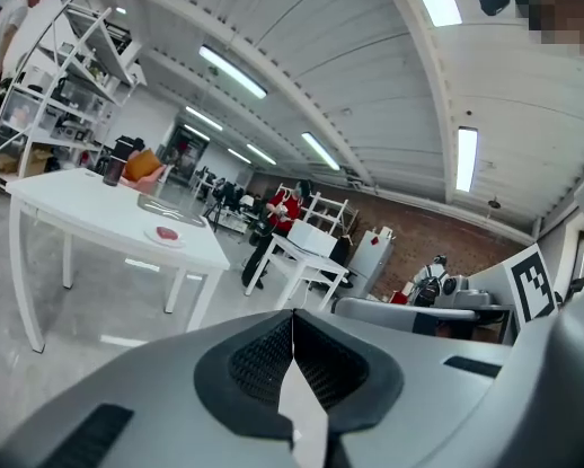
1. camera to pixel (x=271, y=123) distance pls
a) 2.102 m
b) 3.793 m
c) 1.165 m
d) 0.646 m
b
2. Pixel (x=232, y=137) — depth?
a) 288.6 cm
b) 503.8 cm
b
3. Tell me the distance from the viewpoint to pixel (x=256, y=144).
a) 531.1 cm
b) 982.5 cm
a
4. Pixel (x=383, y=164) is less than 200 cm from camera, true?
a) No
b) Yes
a
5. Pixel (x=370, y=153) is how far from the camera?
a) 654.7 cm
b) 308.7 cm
b
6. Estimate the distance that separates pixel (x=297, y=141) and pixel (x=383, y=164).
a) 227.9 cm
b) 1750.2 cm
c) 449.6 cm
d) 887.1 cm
a
